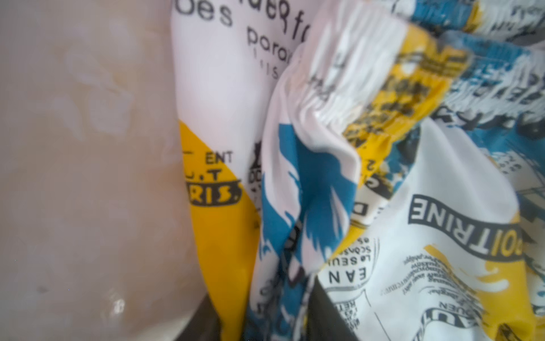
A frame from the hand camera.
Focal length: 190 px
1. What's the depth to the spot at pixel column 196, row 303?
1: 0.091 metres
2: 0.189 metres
1
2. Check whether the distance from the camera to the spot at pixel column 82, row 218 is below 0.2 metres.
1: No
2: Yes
2
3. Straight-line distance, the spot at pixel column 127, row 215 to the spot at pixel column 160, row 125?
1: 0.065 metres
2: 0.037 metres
2
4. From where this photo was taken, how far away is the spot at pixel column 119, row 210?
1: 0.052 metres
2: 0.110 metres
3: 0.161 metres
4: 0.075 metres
4
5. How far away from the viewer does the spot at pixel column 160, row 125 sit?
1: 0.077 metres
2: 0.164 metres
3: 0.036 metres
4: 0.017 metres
1
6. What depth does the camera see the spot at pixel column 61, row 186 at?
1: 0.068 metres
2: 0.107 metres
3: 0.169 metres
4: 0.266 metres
1
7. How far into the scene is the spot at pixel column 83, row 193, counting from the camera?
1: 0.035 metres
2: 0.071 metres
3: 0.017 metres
2
